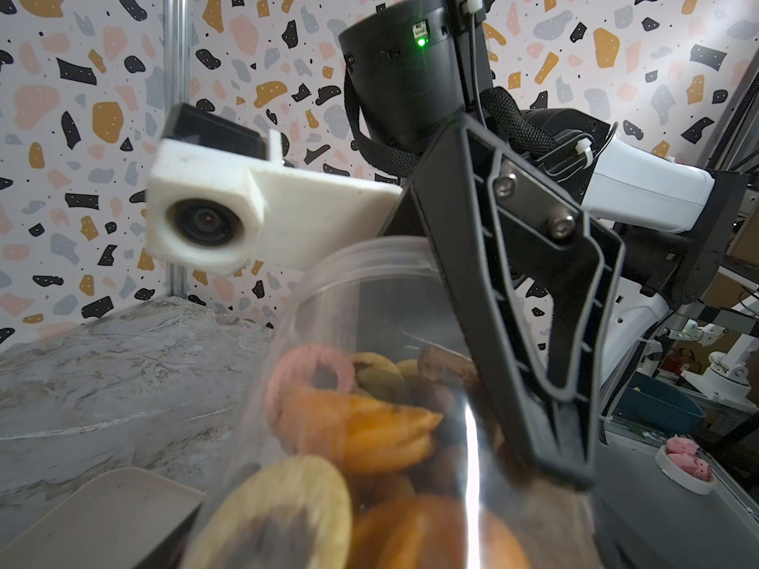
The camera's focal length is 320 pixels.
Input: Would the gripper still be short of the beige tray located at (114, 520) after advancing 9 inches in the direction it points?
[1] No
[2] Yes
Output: 1
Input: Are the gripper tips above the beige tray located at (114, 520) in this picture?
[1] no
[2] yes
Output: 2
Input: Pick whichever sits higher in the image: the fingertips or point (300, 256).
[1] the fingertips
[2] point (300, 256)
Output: 2
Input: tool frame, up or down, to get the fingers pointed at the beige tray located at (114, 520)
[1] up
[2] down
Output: 2
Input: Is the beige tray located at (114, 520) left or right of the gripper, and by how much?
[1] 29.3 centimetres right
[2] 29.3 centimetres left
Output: 2
